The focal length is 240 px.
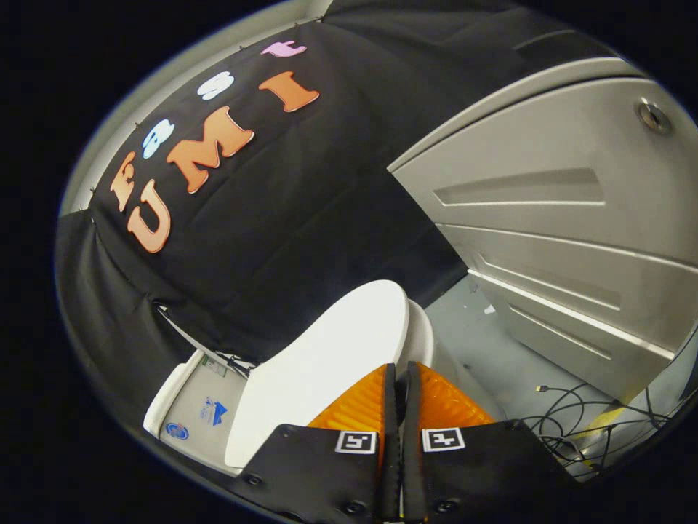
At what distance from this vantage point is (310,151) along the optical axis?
0.76 meters

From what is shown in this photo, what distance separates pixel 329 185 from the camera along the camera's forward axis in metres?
0.81

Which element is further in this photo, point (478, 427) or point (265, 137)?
point (265, 137)

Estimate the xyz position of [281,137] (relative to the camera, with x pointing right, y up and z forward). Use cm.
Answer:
(-26.7, 50.4, 72.4)

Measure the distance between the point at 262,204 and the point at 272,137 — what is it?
0.920 ft

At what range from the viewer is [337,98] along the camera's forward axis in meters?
0.69

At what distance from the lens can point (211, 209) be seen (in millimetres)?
768

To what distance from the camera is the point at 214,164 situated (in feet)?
2.37

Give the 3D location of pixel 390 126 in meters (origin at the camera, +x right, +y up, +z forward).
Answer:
(0.125, 0.585, 0.757)

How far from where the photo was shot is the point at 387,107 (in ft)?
2.38

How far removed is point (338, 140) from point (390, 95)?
1.015ft

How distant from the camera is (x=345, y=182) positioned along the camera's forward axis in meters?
0.81

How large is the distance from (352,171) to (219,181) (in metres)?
0.50

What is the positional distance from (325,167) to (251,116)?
1.321ft

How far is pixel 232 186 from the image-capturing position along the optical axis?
757 millimetres

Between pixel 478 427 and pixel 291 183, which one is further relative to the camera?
pixel 291 183

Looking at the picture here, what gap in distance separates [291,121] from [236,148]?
0.22 m

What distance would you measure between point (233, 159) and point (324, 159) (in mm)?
344

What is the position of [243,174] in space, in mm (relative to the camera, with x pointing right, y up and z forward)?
(-397, 355, 749)

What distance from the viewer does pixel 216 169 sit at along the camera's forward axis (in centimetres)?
72.4
